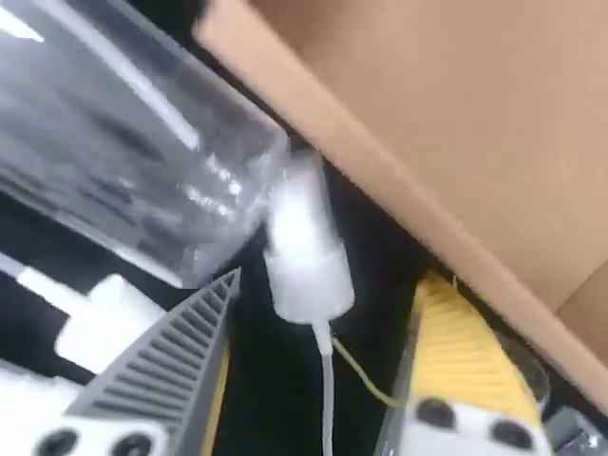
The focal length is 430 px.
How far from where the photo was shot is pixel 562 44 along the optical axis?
0.137 metres

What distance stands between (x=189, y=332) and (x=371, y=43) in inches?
3.64

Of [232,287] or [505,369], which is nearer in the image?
[505,369]

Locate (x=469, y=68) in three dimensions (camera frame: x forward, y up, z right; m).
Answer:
(0.132, 0.047, 0.053)

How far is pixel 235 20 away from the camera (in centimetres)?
6.7

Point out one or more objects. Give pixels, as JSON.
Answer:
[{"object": "clear bottle", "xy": [114, 180]}]

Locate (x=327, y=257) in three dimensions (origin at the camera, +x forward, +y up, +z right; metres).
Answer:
(0.127, -0.010, 0.009)

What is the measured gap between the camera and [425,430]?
7.5 cm

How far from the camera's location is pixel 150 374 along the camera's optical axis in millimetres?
88

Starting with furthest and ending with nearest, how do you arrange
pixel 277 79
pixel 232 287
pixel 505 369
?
pixel 232 287 → pixel 505 369 → pixel 277 79

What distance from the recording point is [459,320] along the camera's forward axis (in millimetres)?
107

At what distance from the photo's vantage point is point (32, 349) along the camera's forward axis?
12.9 centimetres

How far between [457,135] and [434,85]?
0.69 inches

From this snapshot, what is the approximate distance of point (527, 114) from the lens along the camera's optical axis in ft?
0.461

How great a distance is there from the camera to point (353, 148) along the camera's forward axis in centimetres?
7.5

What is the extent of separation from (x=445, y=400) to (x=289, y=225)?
6.0 cm

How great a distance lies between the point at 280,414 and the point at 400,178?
111 mm

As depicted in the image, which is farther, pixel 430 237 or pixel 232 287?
pixel 232 287
